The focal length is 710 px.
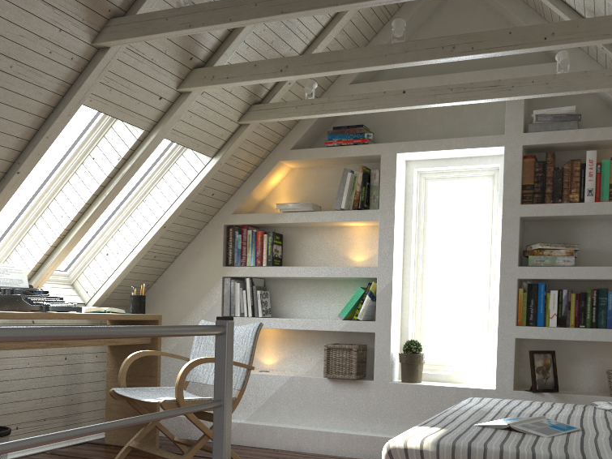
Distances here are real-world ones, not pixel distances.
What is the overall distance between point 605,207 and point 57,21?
272 cm

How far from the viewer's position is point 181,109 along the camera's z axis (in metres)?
3.56

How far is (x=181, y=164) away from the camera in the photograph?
421 cm

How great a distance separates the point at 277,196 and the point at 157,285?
100 centimetres

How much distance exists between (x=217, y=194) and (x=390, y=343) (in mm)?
1405

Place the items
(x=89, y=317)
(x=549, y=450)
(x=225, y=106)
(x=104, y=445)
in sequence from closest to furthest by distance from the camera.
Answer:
1. (x=549, y=450)
2. (x=89, y=317)
3. (x=225, y=106)
4. (x=104, y=445)

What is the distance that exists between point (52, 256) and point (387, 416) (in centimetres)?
206

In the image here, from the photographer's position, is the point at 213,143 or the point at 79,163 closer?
the point at 79,163

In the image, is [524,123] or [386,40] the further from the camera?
[386,40]

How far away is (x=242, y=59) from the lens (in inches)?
145

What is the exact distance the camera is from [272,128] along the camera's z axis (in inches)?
171

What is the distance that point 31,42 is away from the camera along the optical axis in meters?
2.74

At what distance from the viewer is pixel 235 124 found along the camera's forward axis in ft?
13.3

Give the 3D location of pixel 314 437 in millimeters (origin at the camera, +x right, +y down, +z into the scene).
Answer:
(54, 1232, 4125)

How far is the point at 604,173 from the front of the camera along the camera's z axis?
150 inches

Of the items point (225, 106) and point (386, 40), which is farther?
point (386, 40)

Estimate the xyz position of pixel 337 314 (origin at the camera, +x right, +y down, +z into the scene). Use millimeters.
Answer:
(199, 530, 4456)

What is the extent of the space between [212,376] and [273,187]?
5.30ft

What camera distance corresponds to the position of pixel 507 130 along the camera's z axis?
3.99 meters

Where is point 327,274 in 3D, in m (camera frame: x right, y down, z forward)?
(0.13, 0.27, 4.30)

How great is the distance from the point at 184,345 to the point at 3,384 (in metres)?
1.22

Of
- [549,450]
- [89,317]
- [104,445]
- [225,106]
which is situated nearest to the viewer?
[549,450]

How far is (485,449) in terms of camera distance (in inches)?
81.1
